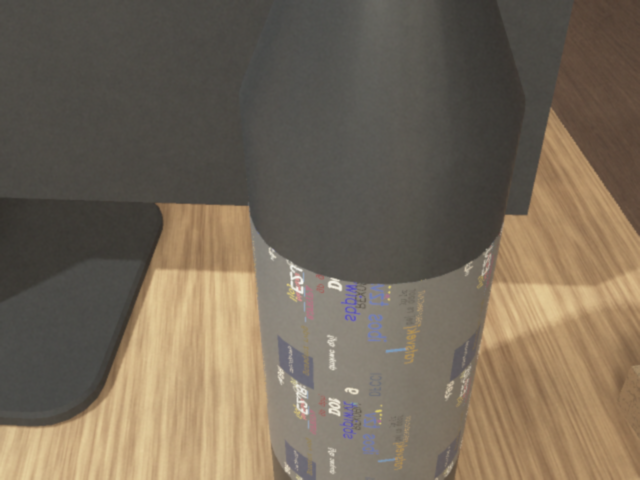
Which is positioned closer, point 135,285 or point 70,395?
point 70,395

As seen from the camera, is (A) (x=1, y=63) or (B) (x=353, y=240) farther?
(A) (x=1, y=63)

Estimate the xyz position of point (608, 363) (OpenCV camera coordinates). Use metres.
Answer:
(0.143, 0.061, 0.364)

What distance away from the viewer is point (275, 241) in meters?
0.199

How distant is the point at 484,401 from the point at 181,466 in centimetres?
14.2

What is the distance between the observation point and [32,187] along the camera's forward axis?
35.0 centimetres

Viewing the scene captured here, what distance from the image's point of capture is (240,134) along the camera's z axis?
323mm

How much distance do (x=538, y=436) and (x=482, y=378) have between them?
0.127 ft

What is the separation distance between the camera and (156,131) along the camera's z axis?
32.5 cm

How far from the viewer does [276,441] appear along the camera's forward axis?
0.886ft

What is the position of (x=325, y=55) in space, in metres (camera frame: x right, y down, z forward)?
(0.001, -0.041, 0.165)

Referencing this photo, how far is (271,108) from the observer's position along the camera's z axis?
17.7 cm

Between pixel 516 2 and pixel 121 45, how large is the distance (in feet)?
0.515

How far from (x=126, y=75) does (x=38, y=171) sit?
0.236 feet

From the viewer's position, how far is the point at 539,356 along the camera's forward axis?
0.368m

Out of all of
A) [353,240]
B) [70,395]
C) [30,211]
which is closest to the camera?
[353,240]

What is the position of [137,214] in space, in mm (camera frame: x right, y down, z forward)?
(-110, -15, 444)

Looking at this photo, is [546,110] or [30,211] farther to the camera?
[30,211]

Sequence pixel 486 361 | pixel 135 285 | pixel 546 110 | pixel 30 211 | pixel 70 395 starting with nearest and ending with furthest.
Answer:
pixel 546 110 → pixel 70 395 → pixel 486 361 → pixel 135 285 → pixel 30 211

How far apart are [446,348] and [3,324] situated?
0.837ft

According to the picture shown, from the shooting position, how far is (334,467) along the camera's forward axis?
0.248 meters

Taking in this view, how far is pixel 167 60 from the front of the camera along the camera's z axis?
0.992 ft

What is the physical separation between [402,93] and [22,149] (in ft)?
0.762
